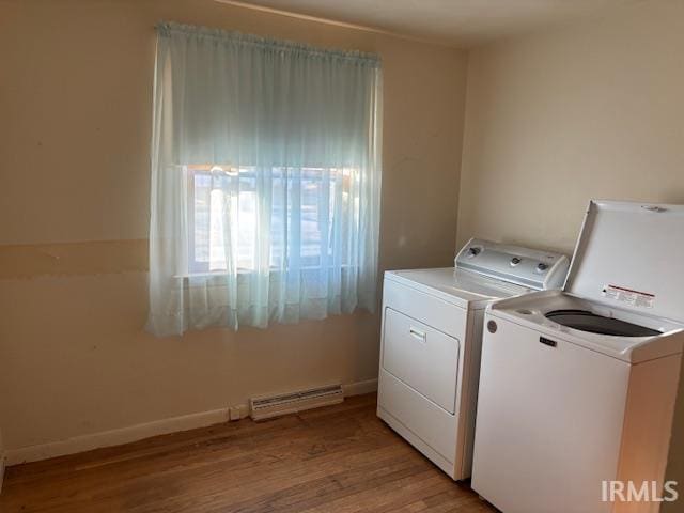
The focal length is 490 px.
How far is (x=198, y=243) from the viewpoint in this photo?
2.60m

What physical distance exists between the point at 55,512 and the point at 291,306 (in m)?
1.43

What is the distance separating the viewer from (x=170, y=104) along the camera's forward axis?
7.97ft

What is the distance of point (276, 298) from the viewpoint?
9.23 feet

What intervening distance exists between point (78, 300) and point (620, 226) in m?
2.57

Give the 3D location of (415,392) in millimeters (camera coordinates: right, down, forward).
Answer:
(390, 726, 2635)

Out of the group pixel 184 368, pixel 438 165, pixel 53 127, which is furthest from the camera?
pixel 438 165

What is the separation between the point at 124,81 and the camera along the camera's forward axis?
2.38 meters

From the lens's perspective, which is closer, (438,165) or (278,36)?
(278,36)

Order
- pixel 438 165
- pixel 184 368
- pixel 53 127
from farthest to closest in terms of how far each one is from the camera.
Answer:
pixel 438 165 > pixel 184 368 > pixel 53 127

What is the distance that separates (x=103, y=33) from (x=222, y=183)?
87cm

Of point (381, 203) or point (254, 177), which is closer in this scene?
point (254, 177)

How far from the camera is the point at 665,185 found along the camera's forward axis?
222 cm

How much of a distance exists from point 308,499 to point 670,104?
2.39 m

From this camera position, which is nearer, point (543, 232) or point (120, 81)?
point (120, 81)

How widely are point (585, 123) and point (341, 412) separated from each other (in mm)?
2139

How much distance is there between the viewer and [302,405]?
3.05 metres

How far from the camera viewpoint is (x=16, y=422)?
94.3 inches

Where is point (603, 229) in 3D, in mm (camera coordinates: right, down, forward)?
(1196, -125, 2264)

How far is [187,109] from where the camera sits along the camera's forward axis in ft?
8.02

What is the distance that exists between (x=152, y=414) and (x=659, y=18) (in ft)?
10.4

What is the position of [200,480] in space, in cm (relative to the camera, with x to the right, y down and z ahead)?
(-67, 106, 235)

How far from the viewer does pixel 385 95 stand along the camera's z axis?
9.95 ft
